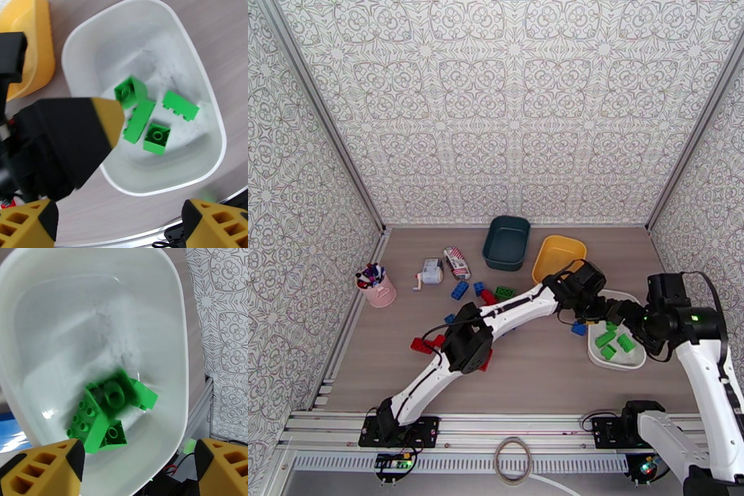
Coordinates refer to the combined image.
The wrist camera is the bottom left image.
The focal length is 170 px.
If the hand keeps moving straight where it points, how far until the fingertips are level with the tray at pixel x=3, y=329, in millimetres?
46 mm.

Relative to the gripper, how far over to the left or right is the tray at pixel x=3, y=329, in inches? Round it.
4 in to the left.

